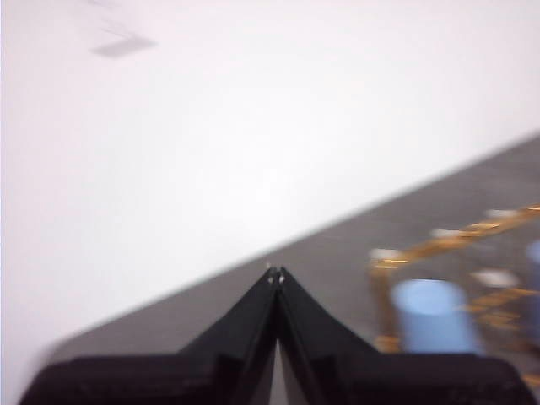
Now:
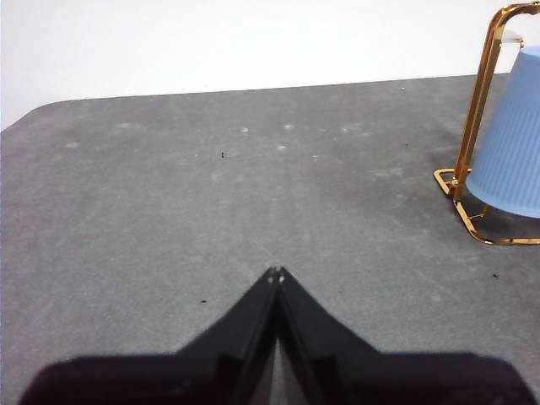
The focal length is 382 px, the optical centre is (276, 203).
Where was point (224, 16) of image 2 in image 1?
[166, 234]
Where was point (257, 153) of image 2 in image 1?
hidden
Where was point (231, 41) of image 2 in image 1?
[177, 248]
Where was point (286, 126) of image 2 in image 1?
hidden
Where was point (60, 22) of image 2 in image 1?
[27, 288]
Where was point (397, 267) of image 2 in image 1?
out of view
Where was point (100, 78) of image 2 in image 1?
[72, 316]
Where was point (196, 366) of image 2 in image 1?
on the gripper
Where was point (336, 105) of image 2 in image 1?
hidden
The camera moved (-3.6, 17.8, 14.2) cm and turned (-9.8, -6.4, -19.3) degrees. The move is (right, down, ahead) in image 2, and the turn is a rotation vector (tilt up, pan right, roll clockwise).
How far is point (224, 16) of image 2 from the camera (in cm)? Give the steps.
Same point in image 1: (166, 234)
Lens distortion: small
Without the rotation = (166, 234) rotated by (9.8, 6.4, 19.3) degrees = (216, 139)
Parallax in y = 139 - 16 = 123 px
Pixels from centre = 139 - 203 = -64 px
Depth = (focal length * move down - pixels from centre * move ahead) / parallax = (382 * 17.8 - (-64) * 14.2) / 123 = (6799.6 - (-908.8)) / 123 = 7708.4 / 123 = 62.7 cm
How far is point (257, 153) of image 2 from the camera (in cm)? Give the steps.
Same point in image 1: hidden, so can't triangulate
Estimated depth ≈ 48.8 cm
